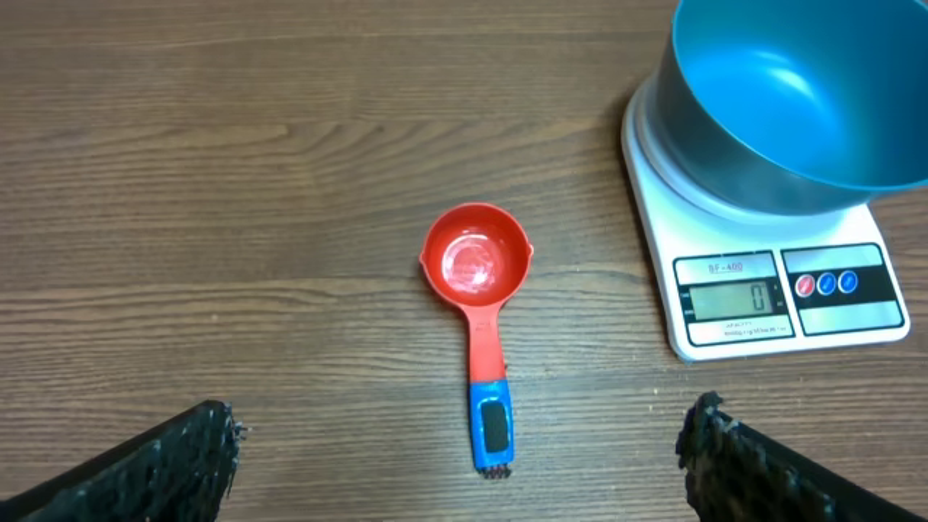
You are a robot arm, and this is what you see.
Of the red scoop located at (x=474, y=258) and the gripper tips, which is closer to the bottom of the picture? the gripper tips
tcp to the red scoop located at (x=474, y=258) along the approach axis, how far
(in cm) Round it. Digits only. 20
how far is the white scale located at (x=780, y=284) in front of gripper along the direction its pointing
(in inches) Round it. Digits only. 7
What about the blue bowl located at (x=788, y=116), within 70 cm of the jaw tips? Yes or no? yes
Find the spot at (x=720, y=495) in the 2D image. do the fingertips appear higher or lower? higher
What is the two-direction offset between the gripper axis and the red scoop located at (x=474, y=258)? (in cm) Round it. right 1; down 6
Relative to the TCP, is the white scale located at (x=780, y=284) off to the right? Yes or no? yes
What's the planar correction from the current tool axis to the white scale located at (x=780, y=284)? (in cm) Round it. right 20; down 7
